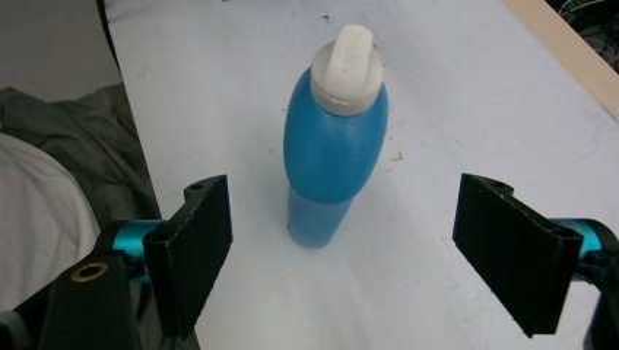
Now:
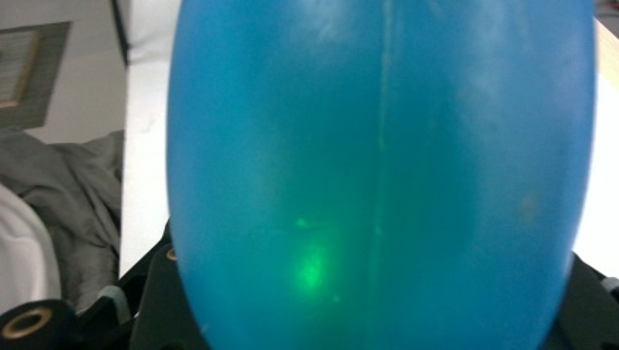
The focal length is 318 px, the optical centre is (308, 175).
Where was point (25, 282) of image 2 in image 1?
[70, 210]
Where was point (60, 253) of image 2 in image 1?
[85, 191]
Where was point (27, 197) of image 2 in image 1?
[43, 147]
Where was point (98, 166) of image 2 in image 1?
[100, 117]
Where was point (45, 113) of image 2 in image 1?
out of view
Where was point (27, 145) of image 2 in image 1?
[30, 102]
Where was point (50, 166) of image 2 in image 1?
[58, 119]
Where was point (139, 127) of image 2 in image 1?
[135, 75]
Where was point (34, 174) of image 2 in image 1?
[47, 125]
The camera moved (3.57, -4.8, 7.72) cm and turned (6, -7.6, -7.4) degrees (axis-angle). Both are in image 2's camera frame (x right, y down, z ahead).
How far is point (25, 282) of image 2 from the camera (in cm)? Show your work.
Match in image 1: (70, 210)
Lens distortion: small
Without the rotation = (70, 210) rotated by (-6, 7.6, 7.4) degrees = (124, 213)
Shift in x = 124 - 25 = 99 px
Pixels from centre = 124 - 308 = -184 px
Depth = (focal length × move right - pixels from centre × move ahead) / shift = (318 × 3.57 - (-184) × 7.72) / 99 = (1135.26 - (-1420.48)) / 99 = 2555.74 / 99 = 25.8 cm
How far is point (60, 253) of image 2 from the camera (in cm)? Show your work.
Match in image 1: (85, 191)
Lens distortion: small
Without the rotation = (85, 191) rotated by (-6, 7.6, 7.4) degrees = (140, 198)
Shift in x = 140 - 60 = 80 px
Pixels from centre = 140 - 308 = -168 px
Depth = (focal length × move right - pixels from centre × move ahead) / shift = (318 × 3.57 - (-168) × 7.72) / 80 = (1135.26 - (-1296.96)) / 80 = 2432.22 / 80 = 30.4 cm
